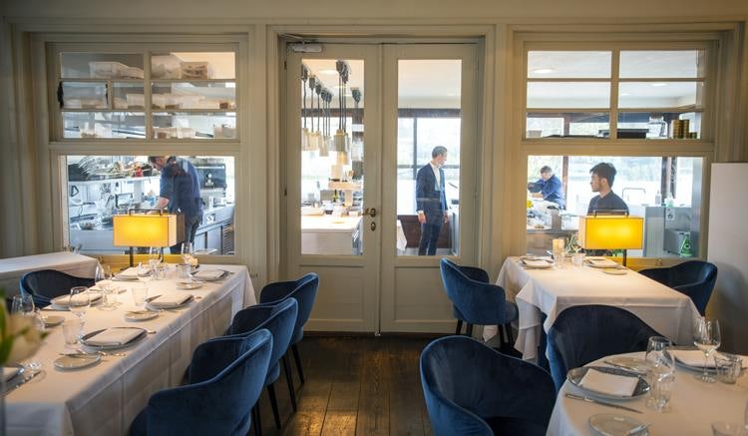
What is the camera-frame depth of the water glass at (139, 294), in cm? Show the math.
Edges: (140, 284), (140, 308)
Physical size across the line of sight ≈ 13.0 cm
Size in the image = 308 - 284 = 24 px
Focal length ≈ 600 px
Distance = focal length × physical size / size in the image = 600 × 13.0 / 24 = 325.0 cm
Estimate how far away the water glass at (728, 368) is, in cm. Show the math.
Edges: (729, 354), (729, 384)
Physical size across the line of sight ≈ 11.2 cm
Size in the image = 384 - 354 = 30 px
Distance = focal length × physical size / size in the image = 600 × 11.2 / 30 = 224.0 cm
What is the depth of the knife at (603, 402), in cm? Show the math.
Edges: (564, 394), (642, 412)
Physical size across the line of sight ≈ 26.7 cm
Size in the image = √((642 - 564)² + (412 - 394)²) = 80 px
Distance = focal length × physical size / size in the image = 600 × 26.7 / 80 = 200.2 cm
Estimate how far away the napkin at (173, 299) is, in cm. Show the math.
Edges: (148, 303), (192, 297)
Physical size across the line of sight ≈ 23.9 cm
Size in the image = √((192 - 148)² + (303 - 297)²) = 44 px
Distance = focal length × physical size / size in the image = 600 × 23.9 / 44 = 325.9 cm
